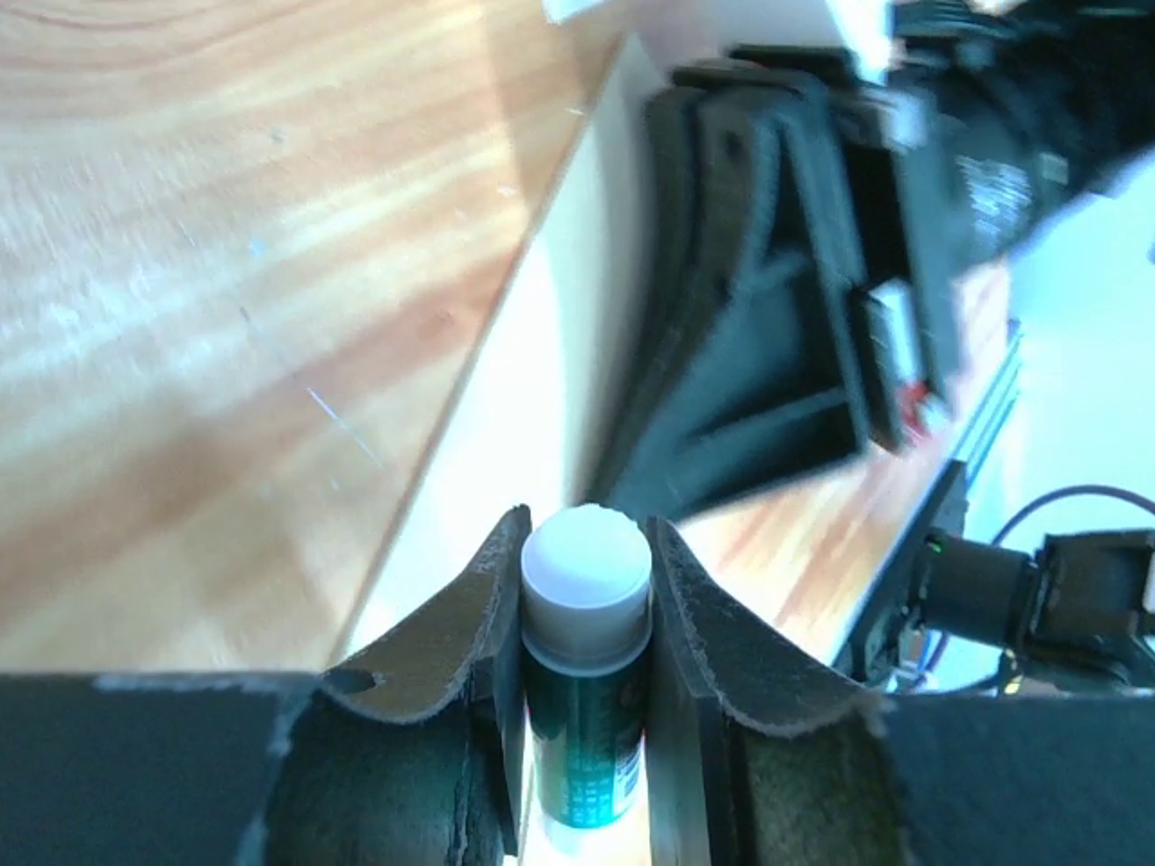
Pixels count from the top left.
- the small white cap near (587, 560) depth value: 10.5cm
- the small white cap near (587, 560) width: 1.6cm
